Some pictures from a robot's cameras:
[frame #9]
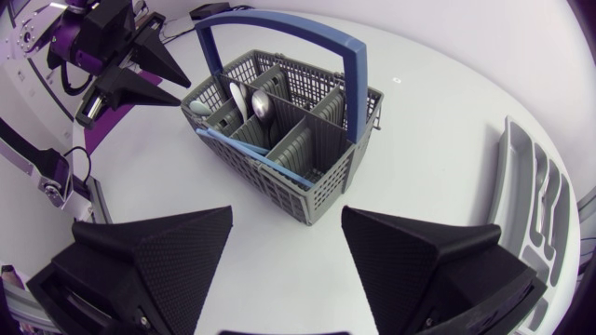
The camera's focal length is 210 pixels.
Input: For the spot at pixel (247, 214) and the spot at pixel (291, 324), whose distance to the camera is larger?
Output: The spot at pixel (247, 214)
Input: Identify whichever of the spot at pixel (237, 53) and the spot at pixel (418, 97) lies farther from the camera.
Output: The spot at pixel (237, 53)
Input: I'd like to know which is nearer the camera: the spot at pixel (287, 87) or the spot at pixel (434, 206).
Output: The spot at pixel (434, 206)
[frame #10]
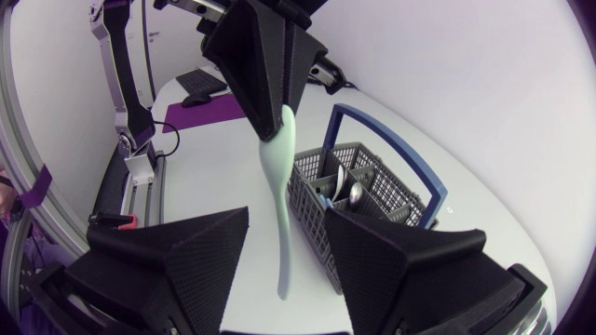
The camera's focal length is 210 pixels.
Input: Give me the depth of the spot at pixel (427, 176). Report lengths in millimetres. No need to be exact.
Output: 180 mm
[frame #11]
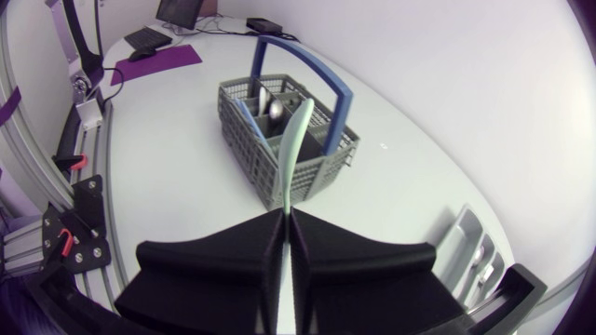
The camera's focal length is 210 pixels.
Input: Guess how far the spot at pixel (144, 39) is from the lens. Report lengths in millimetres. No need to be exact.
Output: 758 mm
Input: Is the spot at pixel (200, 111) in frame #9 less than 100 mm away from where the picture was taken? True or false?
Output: False
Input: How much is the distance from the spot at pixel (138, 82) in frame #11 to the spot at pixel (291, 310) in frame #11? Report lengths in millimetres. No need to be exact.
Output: 719 mm
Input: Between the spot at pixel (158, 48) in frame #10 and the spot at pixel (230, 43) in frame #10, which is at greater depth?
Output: The spot at pixel (158, 48) in frame #10
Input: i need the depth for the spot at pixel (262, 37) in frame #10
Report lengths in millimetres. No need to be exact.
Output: 92 mm
